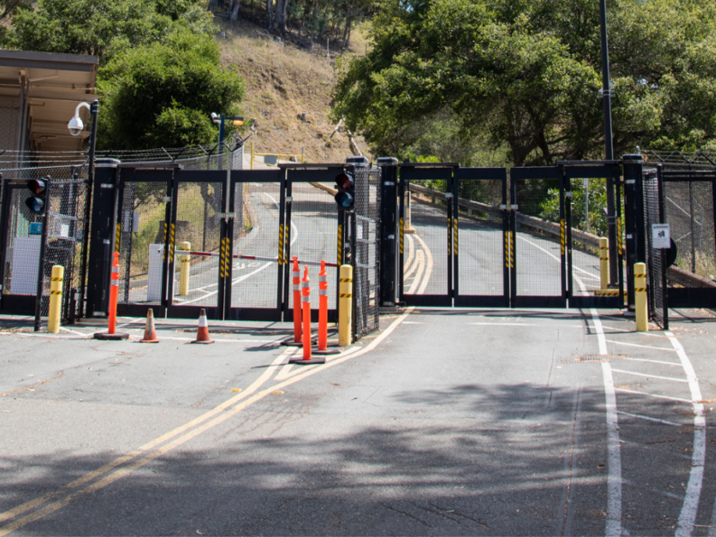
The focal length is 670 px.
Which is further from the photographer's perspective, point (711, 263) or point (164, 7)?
point (164, 7)

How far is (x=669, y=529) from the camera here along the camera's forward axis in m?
4.24

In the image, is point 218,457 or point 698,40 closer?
point 218,457

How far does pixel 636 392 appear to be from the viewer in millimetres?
7974

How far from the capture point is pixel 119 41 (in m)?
36.7

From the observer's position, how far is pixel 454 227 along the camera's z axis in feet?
47.0

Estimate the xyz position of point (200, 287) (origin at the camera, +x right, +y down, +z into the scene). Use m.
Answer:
(-3.49, 0.42, 14.91)

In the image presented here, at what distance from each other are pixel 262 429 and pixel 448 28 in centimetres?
2728

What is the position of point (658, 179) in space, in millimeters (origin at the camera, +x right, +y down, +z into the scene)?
(5586, -1661, 12434)

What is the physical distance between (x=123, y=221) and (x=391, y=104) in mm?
17879

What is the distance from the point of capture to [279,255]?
13347mm

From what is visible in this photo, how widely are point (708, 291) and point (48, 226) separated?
13169mm

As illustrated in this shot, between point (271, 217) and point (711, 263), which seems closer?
point (271, 217)

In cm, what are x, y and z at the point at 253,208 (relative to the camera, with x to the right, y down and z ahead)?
(-228, -130, 1459)

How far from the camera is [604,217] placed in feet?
64.5

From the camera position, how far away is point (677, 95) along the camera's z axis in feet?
93.7

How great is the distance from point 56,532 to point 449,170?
1159 cm

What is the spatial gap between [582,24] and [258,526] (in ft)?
102

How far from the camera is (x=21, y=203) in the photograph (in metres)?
19.0

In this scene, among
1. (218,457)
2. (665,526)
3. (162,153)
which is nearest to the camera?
(665,526)

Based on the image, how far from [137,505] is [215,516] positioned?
578mm

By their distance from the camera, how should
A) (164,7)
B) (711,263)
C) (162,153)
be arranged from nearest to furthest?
(711,263)
(162,153)
(164,7)

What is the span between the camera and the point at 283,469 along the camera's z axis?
529cm
